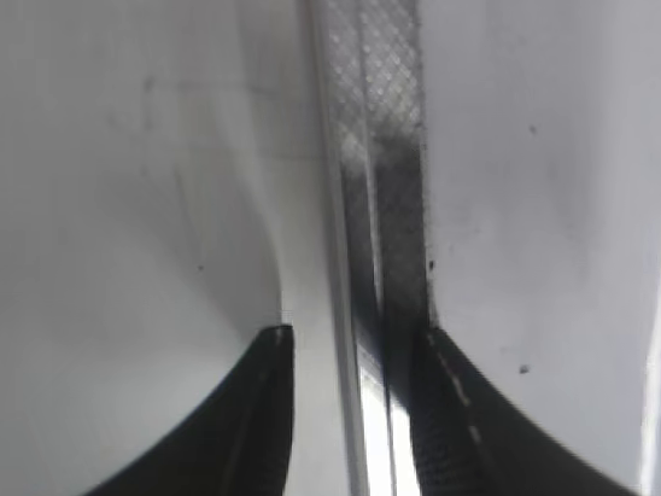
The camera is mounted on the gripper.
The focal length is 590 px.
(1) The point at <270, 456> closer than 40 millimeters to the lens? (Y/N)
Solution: N
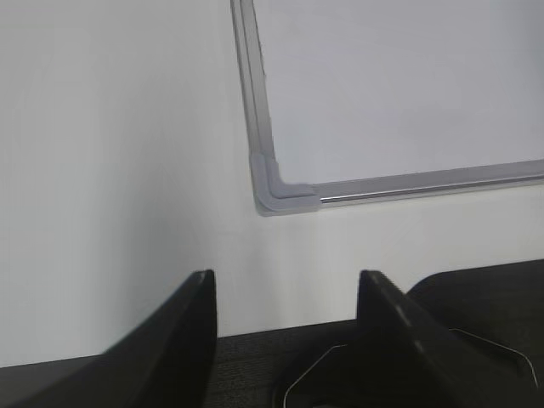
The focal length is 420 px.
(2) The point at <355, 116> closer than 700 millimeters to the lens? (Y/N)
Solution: Y
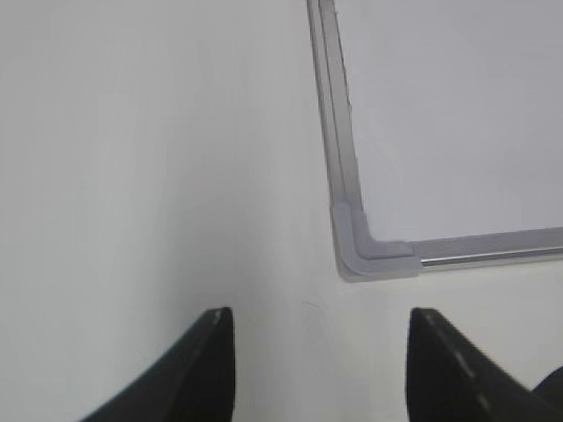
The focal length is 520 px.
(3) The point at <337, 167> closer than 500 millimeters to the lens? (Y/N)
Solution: Y
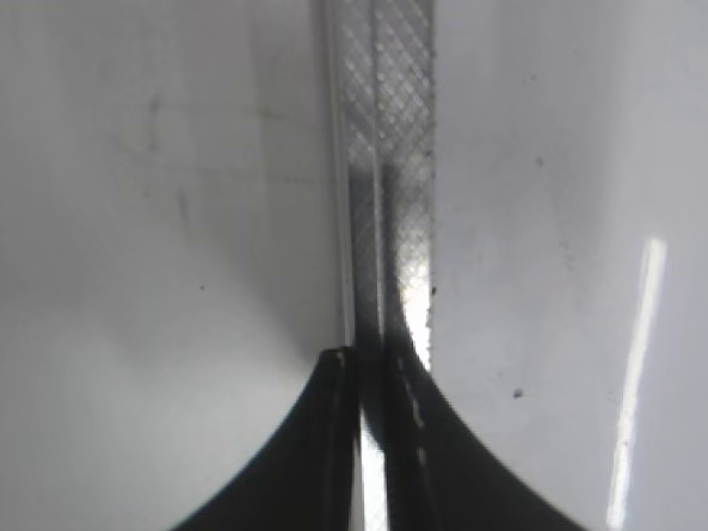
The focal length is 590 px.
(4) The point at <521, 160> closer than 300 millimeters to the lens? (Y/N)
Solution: Y
